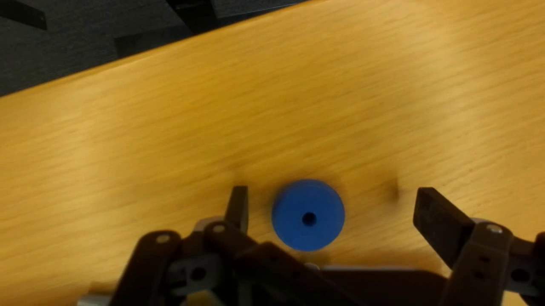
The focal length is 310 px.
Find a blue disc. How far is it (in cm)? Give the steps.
Pixel: (294, 213)
Opposite edges: (271, 215), (344, 215)
Apparent span = 344 - 271 = 73 px
True span ≈ 3.8 cm
Depth = focal length · true span / apparent span = 310 · 3.8 / 73 = 16.1 cm
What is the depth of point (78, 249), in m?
0.16
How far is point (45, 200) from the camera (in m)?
0.16
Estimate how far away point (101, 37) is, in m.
0.95
